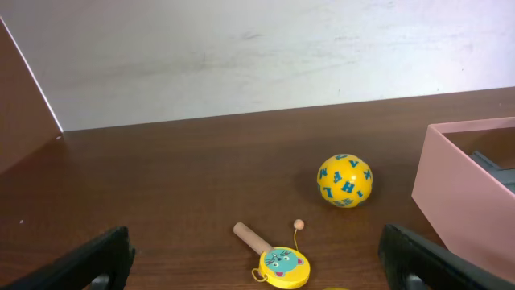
Input: Across, is the yellow ball @ <344, 178> bigger than 14 cm? True or false?
Output: False
